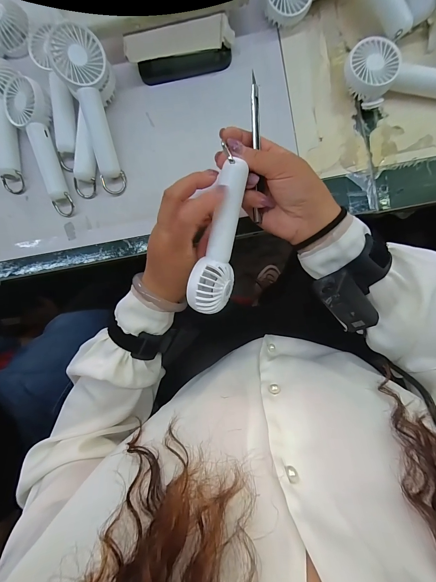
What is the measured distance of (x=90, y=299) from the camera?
60.4cm

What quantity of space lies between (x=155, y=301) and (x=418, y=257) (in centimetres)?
26.5

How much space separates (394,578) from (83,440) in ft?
0.885

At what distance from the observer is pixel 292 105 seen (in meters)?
0.330

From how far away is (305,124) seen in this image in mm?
327

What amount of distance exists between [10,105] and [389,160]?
0.475 m

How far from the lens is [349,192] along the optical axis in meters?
0.326

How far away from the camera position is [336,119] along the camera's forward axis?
323mm

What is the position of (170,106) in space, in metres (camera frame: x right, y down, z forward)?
(-0.062, -0.241, 0.348)

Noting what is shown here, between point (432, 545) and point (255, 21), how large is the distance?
50.0 cm

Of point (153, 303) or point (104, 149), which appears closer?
point (153, 303)

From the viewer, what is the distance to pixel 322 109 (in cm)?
32.3

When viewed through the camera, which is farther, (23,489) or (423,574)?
(23,489)

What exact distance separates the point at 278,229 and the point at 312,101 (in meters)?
0.183

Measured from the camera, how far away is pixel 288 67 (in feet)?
1.076

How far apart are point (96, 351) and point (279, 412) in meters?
0.213

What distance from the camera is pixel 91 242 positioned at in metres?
0.353

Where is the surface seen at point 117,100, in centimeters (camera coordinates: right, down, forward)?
(-12.8, -24.4, 34.0)

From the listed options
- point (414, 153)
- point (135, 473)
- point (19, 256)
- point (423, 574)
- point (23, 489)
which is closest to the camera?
point (423, 574)

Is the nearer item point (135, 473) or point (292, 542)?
point (292, 542)

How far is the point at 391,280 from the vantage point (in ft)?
0.833

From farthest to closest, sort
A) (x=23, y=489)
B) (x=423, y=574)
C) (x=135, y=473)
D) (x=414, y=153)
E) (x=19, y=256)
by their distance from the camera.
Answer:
(x=19, y=256) → (x=414, y=153) → (x=23, y=489) → (x=135, y=473) → (x=423, y=574)

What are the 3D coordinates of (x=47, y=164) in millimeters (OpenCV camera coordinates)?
(-217, -161, 338)
